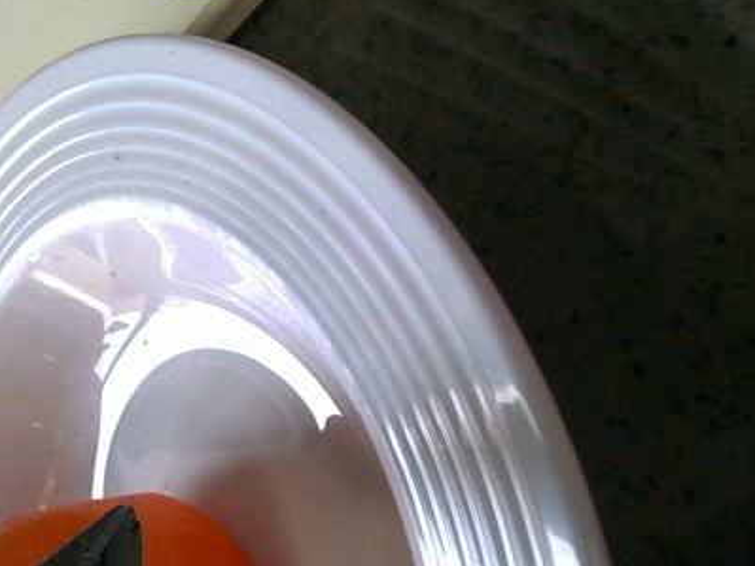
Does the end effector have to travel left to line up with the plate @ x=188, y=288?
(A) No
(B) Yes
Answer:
(B)
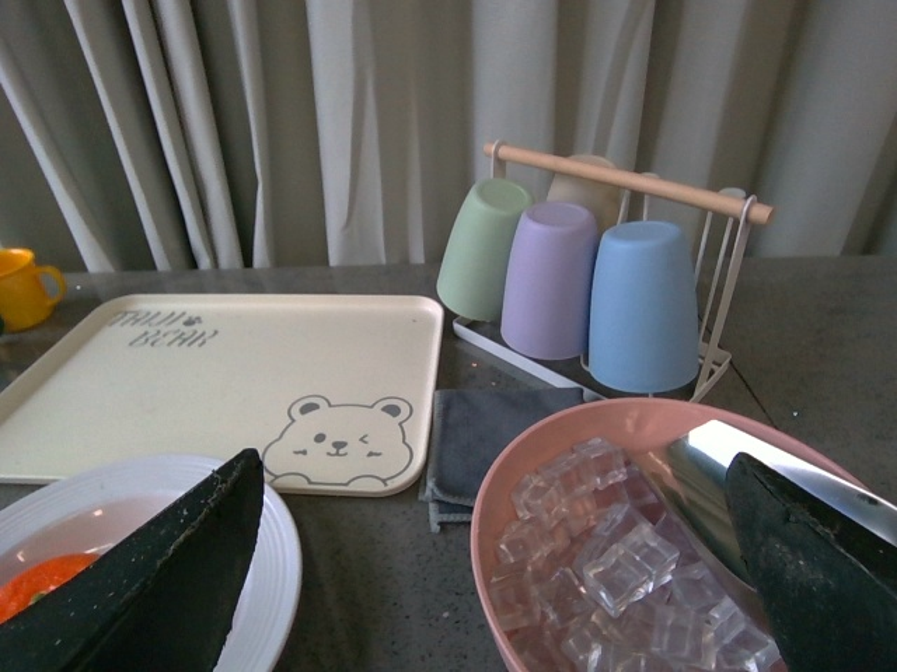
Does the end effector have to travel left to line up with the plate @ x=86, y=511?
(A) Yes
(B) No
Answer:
(A)
